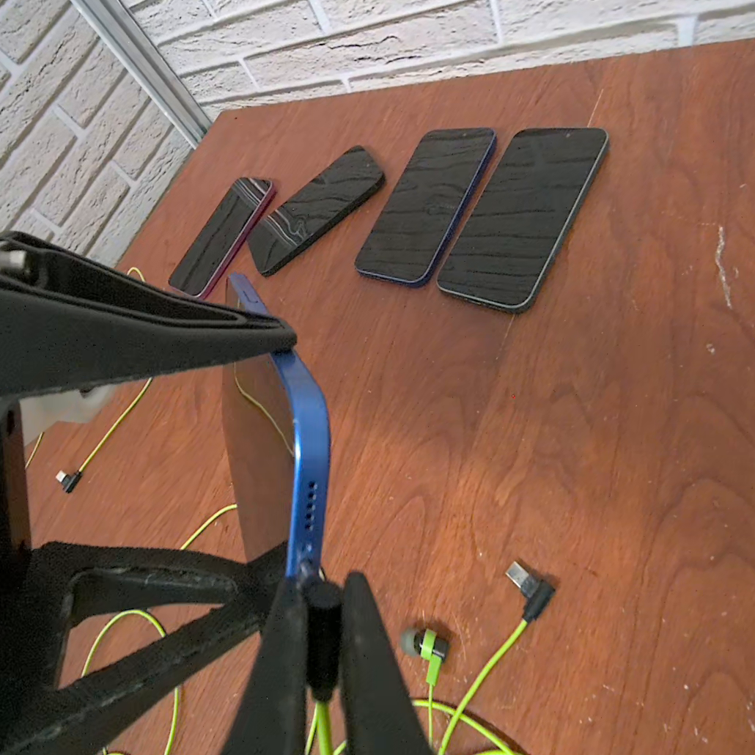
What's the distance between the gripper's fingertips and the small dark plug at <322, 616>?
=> Around 17mm to the small dark plug at <322, 616>.
